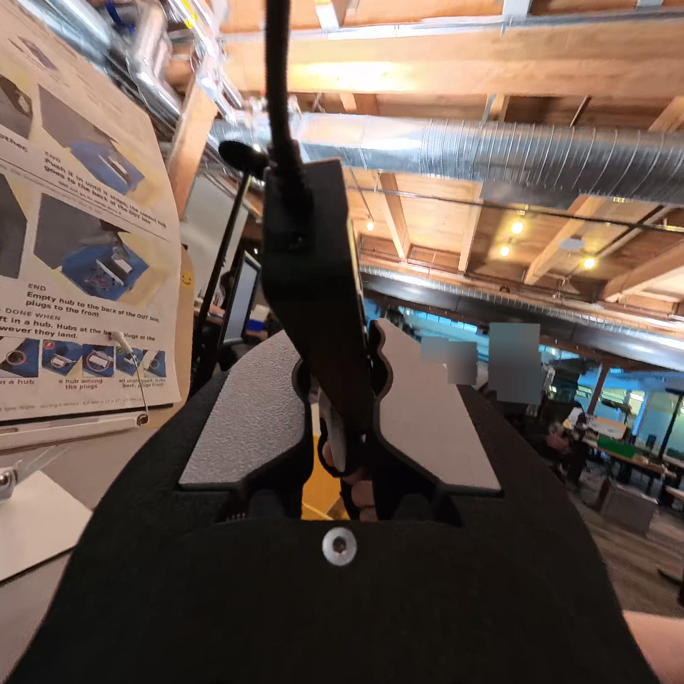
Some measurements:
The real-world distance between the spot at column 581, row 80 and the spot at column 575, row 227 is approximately 2.23 metres.
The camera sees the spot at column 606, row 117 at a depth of 2.34 metres.
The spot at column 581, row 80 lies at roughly 1.71 metres from the camera.
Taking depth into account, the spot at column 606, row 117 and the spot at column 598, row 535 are 3.61 metres apart.
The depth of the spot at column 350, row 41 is 2.08 metres.
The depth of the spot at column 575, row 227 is 3.46 metres.
